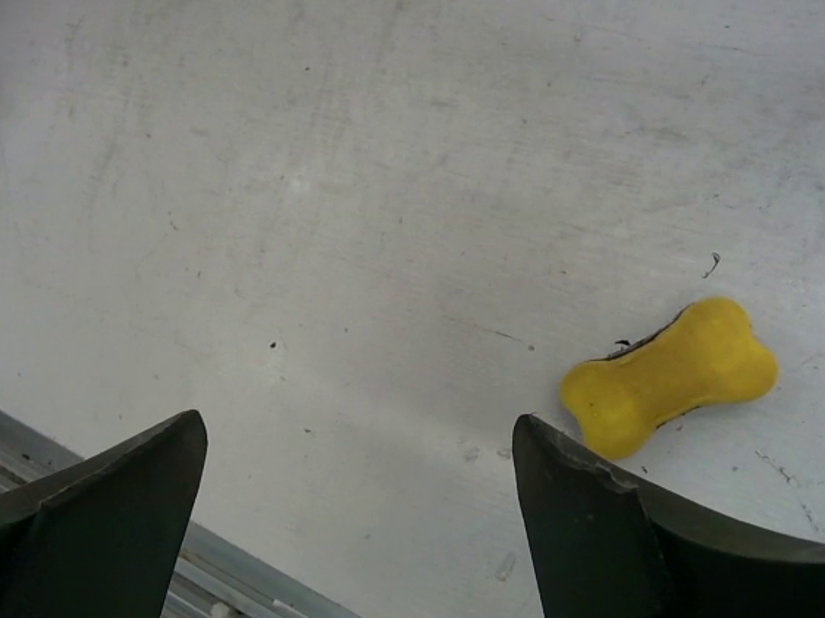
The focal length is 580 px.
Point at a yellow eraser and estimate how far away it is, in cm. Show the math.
Location: (706, 358)
Opposite edges: (579, 428), (752, 336)
Span in pixels = √((752 - 579)² + (428 - 336)²) = 196 px
Actual span ≈ 6.9 cm
Distance = focal length · actual span / span in pixels = 580 · 6.9 / 196 = 20.4 cm
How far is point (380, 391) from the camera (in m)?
0.280
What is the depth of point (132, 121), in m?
0.336
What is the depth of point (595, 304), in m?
0.241
